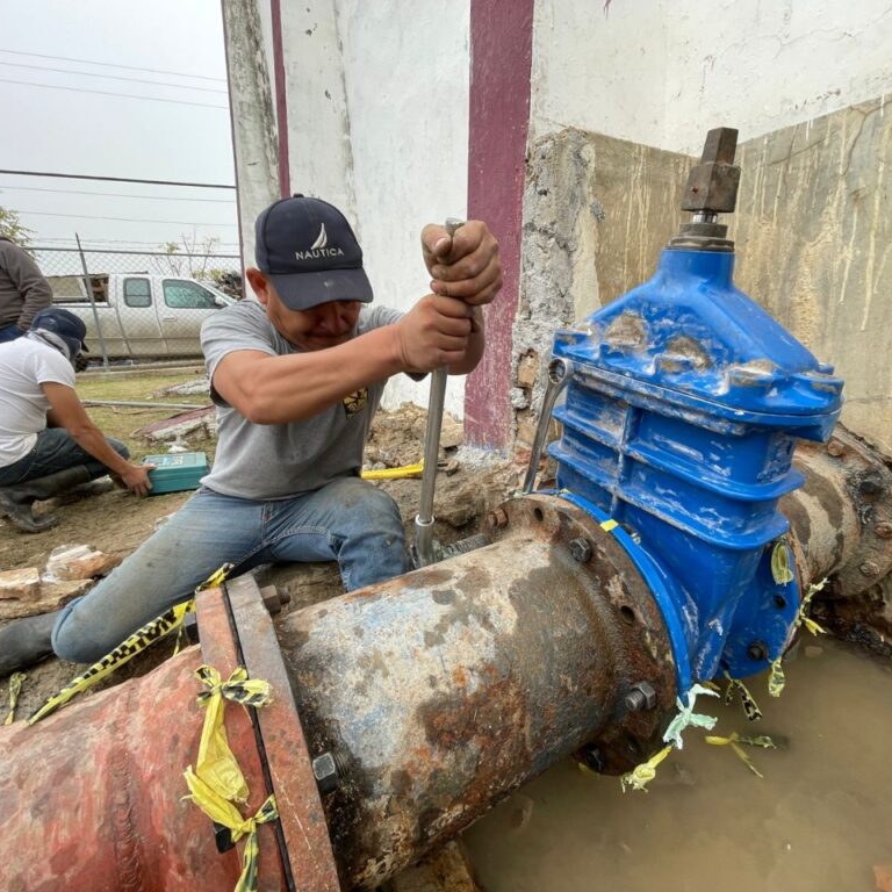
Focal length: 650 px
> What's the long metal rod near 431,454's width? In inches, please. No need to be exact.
1 in
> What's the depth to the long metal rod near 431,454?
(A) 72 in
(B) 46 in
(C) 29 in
(B) 46 in
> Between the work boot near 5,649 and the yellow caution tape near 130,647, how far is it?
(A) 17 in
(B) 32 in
(A) 17 in
